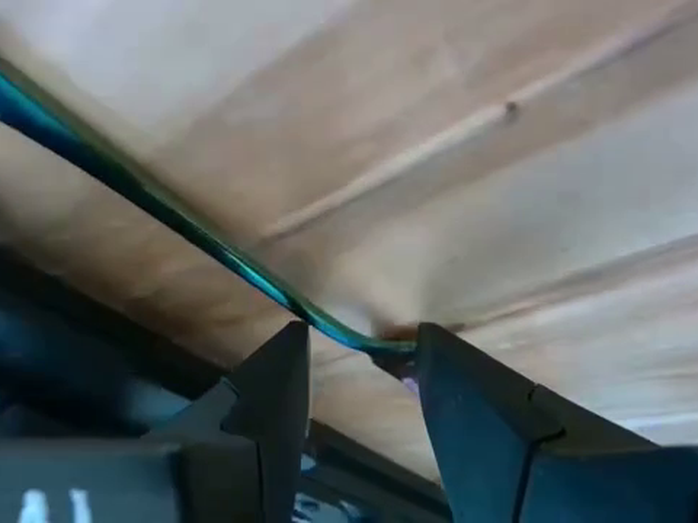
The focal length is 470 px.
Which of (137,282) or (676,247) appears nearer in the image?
(676,247)

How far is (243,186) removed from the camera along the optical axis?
0.089 m

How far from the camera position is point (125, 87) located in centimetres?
7.5

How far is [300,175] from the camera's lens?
8.5 centimetres

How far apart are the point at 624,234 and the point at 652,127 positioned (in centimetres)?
2.4

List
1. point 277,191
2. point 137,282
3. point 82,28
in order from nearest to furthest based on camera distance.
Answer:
1. point 82,28
2. point 277,191
3. point 137,282

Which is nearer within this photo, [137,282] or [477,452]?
[477,452]

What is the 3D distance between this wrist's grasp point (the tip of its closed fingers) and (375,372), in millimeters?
35

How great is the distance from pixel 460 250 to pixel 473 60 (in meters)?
0.040

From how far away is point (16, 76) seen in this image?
0.074 metres

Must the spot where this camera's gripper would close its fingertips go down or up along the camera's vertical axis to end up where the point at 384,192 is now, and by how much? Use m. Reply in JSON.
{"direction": "up", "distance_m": 0.033}

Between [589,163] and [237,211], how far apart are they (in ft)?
0.209

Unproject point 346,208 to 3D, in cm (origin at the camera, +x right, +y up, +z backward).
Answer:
(-0.1, 1.0, -9.1)

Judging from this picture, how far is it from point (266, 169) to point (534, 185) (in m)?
0.047

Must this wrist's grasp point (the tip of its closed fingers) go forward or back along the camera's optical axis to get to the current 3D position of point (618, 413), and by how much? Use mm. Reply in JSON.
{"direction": "forward", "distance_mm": 42}

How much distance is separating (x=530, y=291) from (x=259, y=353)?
2.37 inches

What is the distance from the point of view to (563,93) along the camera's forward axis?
0.226 ft

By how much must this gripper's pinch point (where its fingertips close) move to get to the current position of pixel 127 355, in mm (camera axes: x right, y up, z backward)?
(-61, -4, -5)

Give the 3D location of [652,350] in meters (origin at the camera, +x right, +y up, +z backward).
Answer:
(0.076, -0.022, -0.120)

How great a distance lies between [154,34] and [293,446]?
0.227ft

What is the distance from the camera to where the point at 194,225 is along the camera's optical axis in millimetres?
96

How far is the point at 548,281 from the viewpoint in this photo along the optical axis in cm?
10.1

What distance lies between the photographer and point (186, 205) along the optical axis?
0.309 ft

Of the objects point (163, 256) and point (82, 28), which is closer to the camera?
point (82, 28)

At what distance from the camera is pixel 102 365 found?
0.375 feet

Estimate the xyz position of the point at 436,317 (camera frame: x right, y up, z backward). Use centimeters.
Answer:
(2.1, -1.4, -11.6)

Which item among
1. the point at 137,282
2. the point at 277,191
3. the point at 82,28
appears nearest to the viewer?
the point at 82,28
